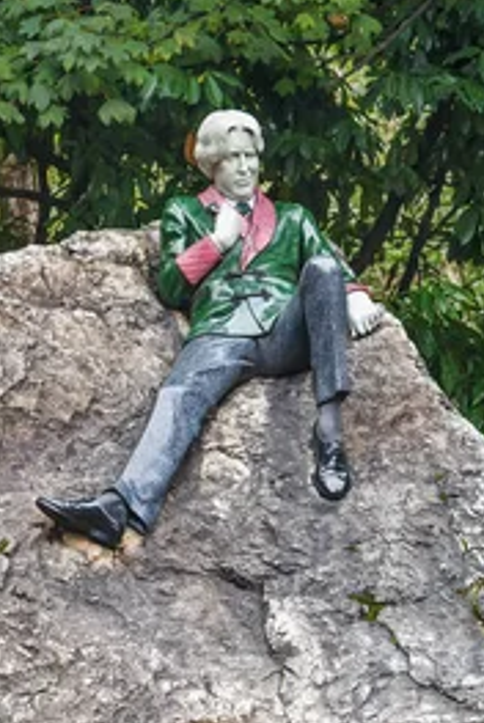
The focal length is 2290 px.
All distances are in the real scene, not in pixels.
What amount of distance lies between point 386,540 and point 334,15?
2.94 m

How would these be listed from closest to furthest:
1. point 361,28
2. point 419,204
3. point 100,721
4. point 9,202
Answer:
point 100,721
point 361,28
point 419,204
point 9,202

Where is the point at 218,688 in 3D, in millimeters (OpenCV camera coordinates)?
(-85, 1196, 8353)

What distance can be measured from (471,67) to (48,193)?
7.68 feet

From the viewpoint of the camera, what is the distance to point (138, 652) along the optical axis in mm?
8466

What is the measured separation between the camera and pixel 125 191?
37.6ft

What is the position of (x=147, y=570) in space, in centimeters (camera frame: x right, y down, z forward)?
(-36, 80, 877)

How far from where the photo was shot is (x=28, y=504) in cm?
891

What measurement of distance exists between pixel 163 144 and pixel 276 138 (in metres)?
0.57

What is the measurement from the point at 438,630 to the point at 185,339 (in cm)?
171

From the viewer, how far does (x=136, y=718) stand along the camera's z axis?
27.2ft

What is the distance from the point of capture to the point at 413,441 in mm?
9142

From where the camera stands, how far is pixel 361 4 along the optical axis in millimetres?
10620

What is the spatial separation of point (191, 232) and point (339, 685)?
205 cm

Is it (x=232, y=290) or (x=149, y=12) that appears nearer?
(x=232, y=290)

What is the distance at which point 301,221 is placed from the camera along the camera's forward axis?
9383mm

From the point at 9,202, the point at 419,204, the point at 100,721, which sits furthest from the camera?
the point at 9,202

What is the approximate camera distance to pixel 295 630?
28.0 feet

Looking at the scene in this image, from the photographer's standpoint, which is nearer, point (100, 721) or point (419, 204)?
point (100, 721)

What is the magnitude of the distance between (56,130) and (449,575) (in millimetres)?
3600

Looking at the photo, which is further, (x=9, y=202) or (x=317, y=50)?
(x=9, y=202)

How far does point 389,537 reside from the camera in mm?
8842

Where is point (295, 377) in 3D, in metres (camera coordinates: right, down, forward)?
(0.22, 0.07, 9.28)
